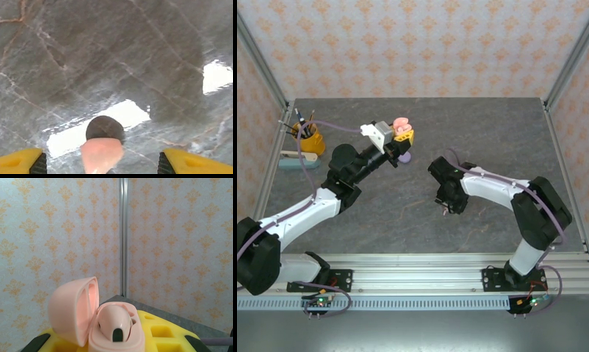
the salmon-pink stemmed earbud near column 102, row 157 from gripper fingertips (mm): 13
